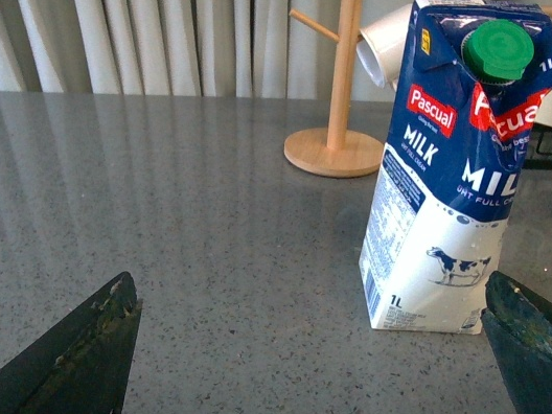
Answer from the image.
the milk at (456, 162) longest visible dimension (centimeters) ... 20
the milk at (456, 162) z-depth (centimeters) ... 21
